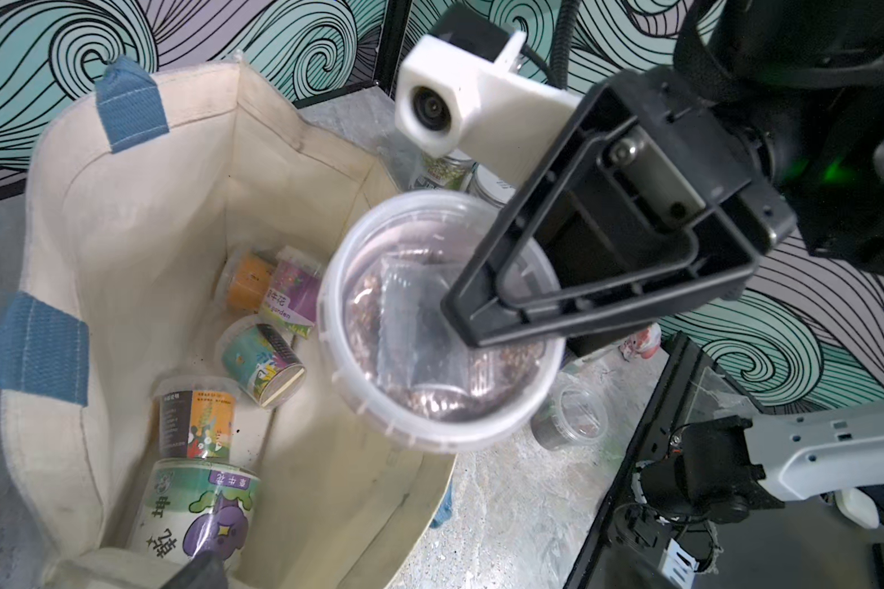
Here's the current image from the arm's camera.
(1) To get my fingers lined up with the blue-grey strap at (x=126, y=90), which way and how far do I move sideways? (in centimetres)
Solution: The left/right gap between the gripper fingers and the blue-grey strap at (x=126, y=90) measures 16.4cm to the left.
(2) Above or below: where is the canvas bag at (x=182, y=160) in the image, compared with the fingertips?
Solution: The canvas bag at (x=182, y=160) appears above the fingertips in the image.
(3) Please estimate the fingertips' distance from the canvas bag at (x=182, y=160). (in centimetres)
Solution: The separation between the fingertips and the canvas bag at (x=182, y=160) measures 29.5cm.
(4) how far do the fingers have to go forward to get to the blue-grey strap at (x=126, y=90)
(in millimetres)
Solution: Ignoring sideways offset, the blue-grey strap at (x=126, y=90) is ahead of the fingertips along the gripper's pointing direction by 191mm.
